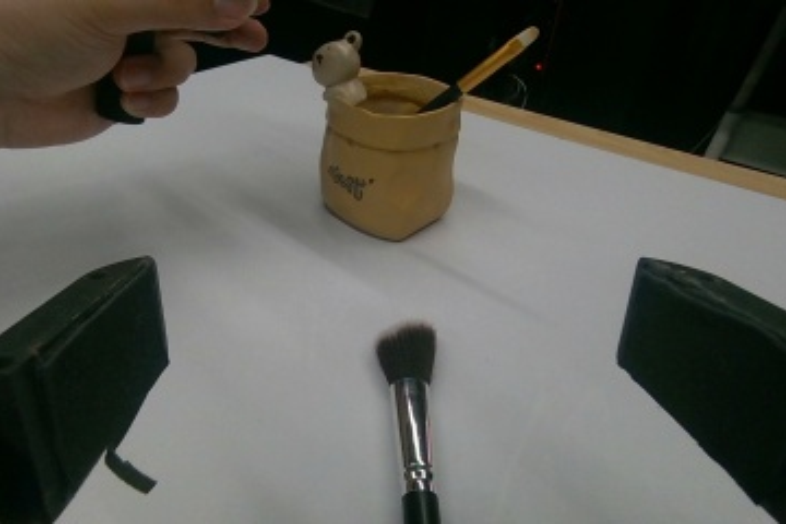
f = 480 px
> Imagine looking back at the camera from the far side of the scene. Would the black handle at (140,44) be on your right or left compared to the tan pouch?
Right.
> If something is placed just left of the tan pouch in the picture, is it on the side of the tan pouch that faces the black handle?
Yes.
